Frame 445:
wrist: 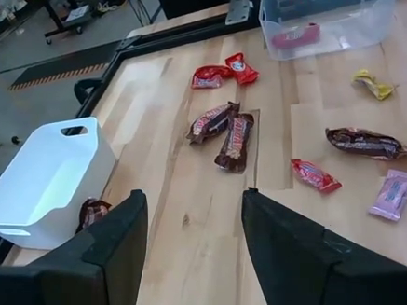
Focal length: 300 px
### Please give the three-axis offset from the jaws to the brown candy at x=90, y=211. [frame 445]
Shift 11.7 cm left, 16.0 cm down and 25.6 cm forward.

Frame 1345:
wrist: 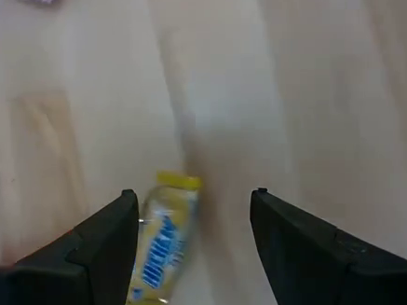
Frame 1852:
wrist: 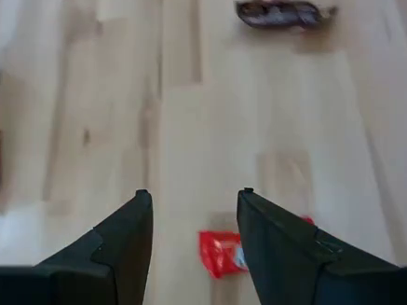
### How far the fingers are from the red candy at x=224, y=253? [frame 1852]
Estimated at 13.7 cm.

